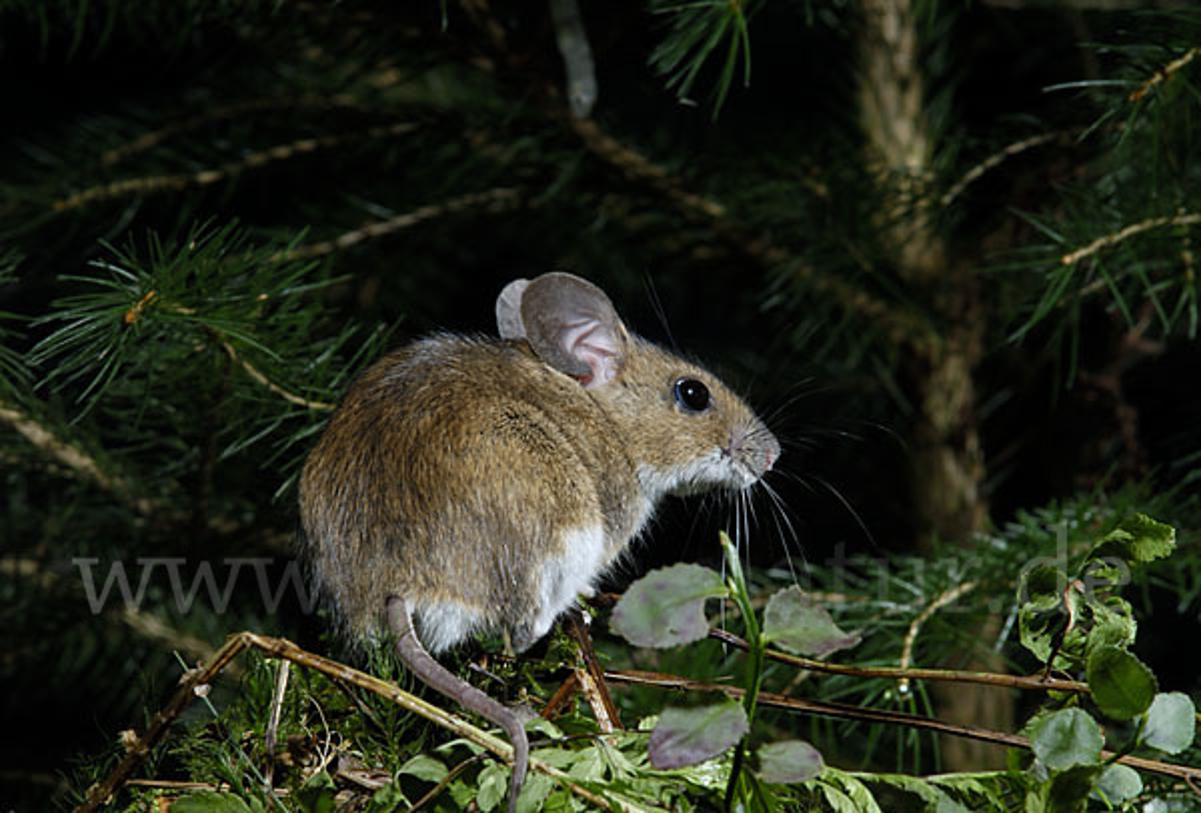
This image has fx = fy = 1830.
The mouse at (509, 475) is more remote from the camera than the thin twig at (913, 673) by 52 mm.
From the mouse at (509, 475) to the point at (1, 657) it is 165 mm.
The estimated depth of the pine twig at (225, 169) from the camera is 393 mm.
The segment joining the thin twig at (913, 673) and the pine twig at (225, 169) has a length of 210 mm.
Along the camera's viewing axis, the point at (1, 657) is 406 mm out.
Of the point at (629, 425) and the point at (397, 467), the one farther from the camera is the point at (629, 425).
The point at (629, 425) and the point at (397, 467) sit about 72 mm from each other.
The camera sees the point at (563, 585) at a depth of 299 mm.
